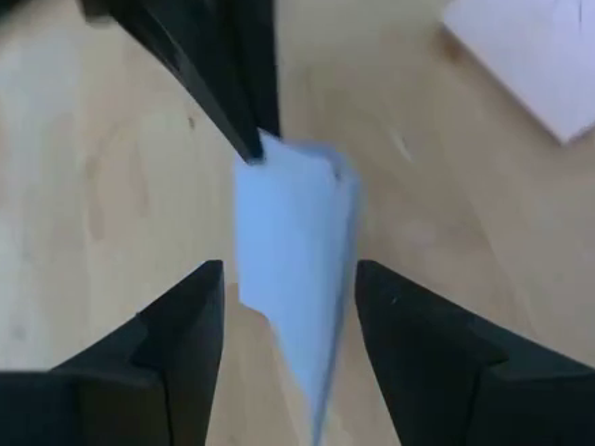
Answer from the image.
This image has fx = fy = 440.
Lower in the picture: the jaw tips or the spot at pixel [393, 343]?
The spot at pixel [393, 343].
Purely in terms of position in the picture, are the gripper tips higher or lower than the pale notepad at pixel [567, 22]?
Lower.
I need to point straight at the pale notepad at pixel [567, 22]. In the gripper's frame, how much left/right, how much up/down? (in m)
0.105m right, then 0.064m up.
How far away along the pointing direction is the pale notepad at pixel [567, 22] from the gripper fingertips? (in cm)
7.6cm.
